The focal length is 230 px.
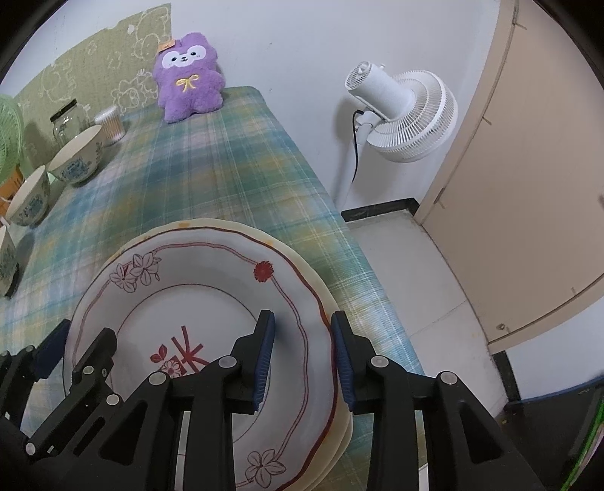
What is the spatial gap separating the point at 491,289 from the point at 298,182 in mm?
1090

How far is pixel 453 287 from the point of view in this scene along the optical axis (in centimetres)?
100.9

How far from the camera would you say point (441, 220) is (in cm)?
103.9

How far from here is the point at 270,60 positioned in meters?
0.414

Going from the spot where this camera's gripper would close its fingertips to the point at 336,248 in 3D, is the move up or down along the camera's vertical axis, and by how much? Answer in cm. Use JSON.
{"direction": "up", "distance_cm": 4.5}

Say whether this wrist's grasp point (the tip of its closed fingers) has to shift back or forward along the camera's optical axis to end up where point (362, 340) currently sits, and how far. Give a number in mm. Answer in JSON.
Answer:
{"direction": "back", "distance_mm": 36}

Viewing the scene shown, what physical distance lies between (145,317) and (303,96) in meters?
0.644

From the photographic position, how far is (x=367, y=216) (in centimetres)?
118.5

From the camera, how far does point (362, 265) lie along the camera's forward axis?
0.650ft

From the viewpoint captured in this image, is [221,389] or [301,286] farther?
[301,286]

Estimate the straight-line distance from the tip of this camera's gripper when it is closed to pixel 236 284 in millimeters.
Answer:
50

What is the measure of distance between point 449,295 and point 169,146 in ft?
4.051

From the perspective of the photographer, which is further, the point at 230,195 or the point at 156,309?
the point at 230,195

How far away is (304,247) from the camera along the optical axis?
20.4 cm

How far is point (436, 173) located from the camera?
0.961 meters

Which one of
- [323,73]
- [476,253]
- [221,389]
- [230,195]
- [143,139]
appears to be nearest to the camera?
[221,389]

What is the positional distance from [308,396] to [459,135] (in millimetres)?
1109

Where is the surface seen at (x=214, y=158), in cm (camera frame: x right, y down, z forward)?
(-11.3, -13.1, 27.2)

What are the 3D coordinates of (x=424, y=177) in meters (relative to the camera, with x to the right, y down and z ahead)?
(0.634, -0.413, 1.019)

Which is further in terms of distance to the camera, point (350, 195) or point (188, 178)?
point (350, 195)

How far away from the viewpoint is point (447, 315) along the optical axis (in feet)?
3.071

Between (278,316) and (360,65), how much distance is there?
56.7cm

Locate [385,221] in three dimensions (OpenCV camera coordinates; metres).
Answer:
(0.467, -0.203, 1.197)

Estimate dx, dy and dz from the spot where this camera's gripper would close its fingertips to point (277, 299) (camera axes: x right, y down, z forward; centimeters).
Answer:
(-1.4, -1.3, 0.0)

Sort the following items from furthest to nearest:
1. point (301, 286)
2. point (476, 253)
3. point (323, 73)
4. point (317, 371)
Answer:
point (476, 253) > point (323, 73) > point (301, 286) > point (317, 371)

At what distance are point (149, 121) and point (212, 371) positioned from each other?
0.528 metres

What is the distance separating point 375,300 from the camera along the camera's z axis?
7.15 inches
